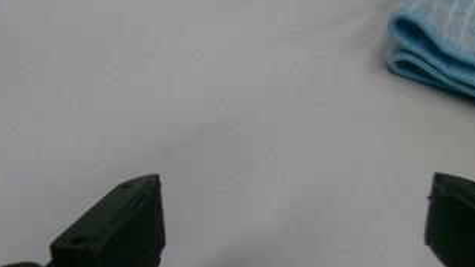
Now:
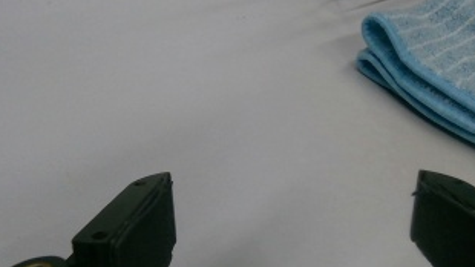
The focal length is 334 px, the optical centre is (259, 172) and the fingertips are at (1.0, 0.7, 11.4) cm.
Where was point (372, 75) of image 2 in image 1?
[411, 74]
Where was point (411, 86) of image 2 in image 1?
[462, 74]
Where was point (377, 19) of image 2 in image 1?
[406, 15]
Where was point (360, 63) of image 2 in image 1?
[396, 65]
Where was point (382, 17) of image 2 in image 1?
[409, 12]
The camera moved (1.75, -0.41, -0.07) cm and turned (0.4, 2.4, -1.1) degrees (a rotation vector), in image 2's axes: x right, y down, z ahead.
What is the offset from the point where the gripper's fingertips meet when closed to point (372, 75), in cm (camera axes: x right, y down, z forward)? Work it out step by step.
In image 1: (411, 74)
Lens distortion: small
Corrected for the turn = (411, 74) rotated by (-0.4, -2.4, 1.1) degrees = (396, 81)
Disparity in x = 396 - 372 = 24 px
Pixels from centre = 396 - 259 = 137 px
Depth = (focal length · move right - pixels from centre · move ahead) / disparity = (334 · 1.75 - 137 · (-0.07)) / 24 = (584.5 - (-9.59)) / 24 = 594.09 / 24 = 24.8 cm
Right of the camera = (x - centre x) · depth / focal length = (372 - 259) · 24.8 / 334 = 8.4 cm
Down from the camera = (y - centre y) · depth / focal length = (75 - 172) · 24.8 / 334 = -7.2 cm
Offset = (right, down, depth) - fingertips = (8.4, -7.2, 24.8) - (1.0, 0.7, 11.4) = (7.4, -7.9, 13.4) cm
Is that point where the fingertips would close? no
